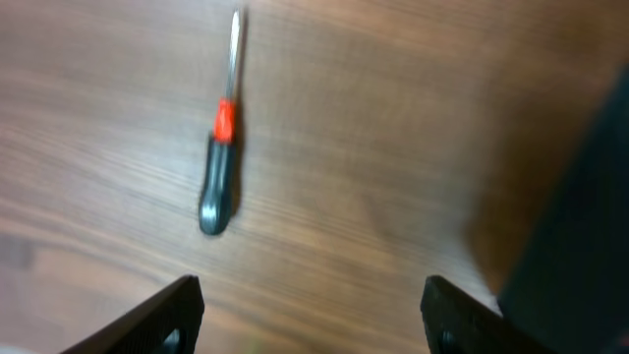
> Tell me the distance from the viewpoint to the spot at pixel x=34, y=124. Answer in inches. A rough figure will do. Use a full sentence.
The spot at pixel x=34, y=124 appears at a camera distance of 9 in.
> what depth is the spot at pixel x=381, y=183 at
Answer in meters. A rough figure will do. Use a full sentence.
The estimated depth of the spot at pixel x=381, y=183 from the camera is 0.21 m.
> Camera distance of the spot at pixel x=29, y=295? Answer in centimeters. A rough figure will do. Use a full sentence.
In this image, the depth of the spot at pixel x=29, y=295 is roughly 30 cm.
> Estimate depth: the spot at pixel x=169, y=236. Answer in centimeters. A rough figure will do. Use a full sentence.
Measured from the camera, the spot at pixel x=169, y=236 is 25 cm away.
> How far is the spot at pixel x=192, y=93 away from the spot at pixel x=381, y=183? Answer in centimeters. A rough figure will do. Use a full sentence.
The estimated distance from the spot at pixel x=381, y=183 to the spot at pixel x=192, y=93 is 13 cm.
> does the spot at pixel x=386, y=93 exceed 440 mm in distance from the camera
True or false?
false
